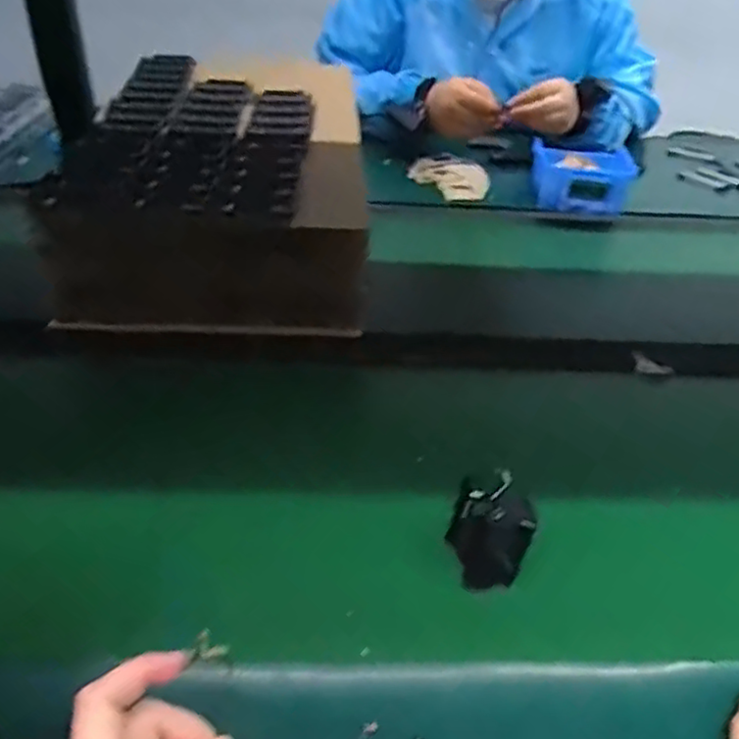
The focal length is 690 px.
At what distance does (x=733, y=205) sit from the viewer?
990 millimetres

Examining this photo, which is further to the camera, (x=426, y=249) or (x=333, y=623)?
(x=426, y=249)

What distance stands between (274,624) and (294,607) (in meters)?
0.020

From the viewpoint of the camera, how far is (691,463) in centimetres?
66.8

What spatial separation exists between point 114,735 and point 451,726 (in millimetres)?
181

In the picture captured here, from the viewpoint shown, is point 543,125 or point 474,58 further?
point 474,58

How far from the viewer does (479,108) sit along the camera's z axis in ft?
3.295

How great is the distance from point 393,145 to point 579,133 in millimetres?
307

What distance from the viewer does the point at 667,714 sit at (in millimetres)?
384

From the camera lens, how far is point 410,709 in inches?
14.91

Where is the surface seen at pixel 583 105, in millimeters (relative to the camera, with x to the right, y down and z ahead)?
(334, -412, 1071)

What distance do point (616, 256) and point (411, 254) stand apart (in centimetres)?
32.6

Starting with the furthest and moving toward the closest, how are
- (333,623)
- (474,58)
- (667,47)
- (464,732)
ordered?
(667,47)
(474,58)
(333,623)
(464,732)

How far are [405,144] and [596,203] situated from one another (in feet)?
1.005

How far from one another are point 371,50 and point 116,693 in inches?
42.39

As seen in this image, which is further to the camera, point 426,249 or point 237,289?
point 426,249

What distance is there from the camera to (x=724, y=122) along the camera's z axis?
2313 mm

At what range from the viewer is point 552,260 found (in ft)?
3.287

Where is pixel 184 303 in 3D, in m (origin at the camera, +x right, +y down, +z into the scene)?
(-0.214, -0.077, 0.797)

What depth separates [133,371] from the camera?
70.7 centimetres

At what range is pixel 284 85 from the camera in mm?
856

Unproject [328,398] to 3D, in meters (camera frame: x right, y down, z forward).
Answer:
(-0.046, 0.032, 0.769)

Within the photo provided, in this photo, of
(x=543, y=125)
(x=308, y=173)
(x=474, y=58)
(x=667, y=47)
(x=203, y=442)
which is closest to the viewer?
(x=308, y=173)
